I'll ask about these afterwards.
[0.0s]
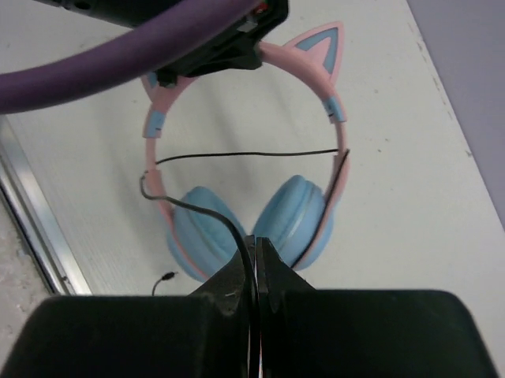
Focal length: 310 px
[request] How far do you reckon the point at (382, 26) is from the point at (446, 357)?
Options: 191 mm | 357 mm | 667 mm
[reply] 667 mm
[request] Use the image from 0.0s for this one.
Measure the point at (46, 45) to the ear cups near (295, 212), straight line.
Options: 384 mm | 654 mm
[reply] 384 mm
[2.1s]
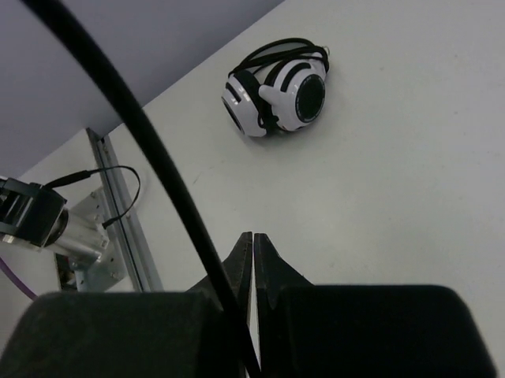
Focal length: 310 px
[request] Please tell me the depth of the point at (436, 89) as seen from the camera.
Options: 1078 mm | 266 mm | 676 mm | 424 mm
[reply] 424 mm
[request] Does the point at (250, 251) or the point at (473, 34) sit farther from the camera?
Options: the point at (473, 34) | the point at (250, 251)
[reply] the point at (473, 34)
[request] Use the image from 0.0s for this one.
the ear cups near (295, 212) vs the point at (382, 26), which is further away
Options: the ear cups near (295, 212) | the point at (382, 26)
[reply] the point at (382, 26)
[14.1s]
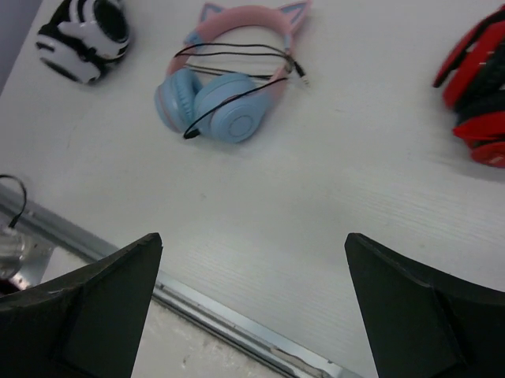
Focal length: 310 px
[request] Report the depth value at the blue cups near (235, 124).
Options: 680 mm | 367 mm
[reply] 367 mm
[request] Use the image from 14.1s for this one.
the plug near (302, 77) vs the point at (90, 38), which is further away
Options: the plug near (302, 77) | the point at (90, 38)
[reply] the point at (90, 38)
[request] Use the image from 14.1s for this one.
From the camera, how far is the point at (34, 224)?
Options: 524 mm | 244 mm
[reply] 524 mm
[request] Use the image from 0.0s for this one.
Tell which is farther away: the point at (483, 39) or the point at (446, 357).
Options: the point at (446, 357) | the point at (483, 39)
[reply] the point at (483, 39)
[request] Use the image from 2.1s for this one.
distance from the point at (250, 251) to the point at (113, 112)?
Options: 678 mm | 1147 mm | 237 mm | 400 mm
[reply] 678 mm
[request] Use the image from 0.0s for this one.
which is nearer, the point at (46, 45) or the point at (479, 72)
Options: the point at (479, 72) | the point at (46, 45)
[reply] the point at (46, 45)
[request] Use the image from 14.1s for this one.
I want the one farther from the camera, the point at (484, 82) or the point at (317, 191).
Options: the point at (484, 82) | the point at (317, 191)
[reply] the point at (317, 191)
